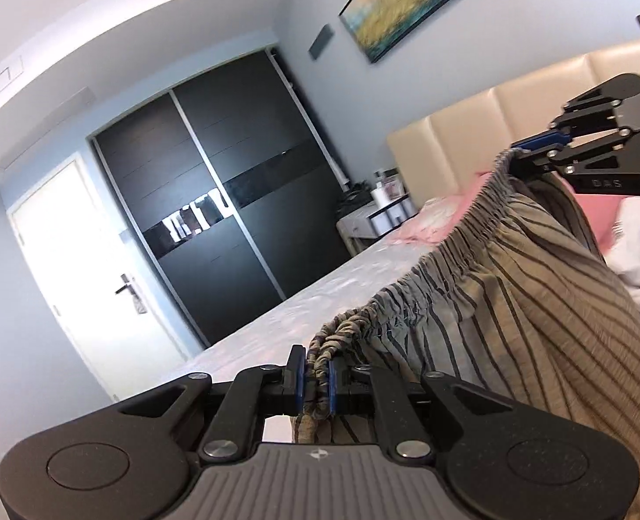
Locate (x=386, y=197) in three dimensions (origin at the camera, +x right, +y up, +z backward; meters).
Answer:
(0.427, 0.406, -2.070)

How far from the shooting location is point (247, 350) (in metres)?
1.292

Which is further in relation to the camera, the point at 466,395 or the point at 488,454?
the point at 466,395

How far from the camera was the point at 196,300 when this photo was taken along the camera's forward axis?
8.003 feet

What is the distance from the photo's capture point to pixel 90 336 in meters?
2.124

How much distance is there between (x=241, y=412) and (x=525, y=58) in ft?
4.499

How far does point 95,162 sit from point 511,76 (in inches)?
108.38

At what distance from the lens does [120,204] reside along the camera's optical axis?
2212 millimetres

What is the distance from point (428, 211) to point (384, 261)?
364mm

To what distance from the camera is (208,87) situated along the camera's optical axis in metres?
2.343

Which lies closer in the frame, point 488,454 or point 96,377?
point 488,454

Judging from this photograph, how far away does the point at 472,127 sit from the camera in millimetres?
1228

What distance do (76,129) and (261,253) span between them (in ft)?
6.351

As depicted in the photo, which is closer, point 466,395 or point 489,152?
point 466,395

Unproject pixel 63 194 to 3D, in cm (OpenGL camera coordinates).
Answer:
(-205.0, 56.1, -200.3)

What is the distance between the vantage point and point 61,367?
1728 millimetres

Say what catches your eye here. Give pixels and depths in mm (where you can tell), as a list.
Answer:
- white door (97, 281): 2135 mm
- beige padded headboard (492, 127): 1131 mm
- bed (299, 311): 1433 mm
- bedside table (373, 219): 1991 mm
- gathered elastic waistband (445, 270)
- black sliding wardrobe (220, 211): 2454 mm

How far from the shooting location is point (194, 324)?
244.0 centimetres
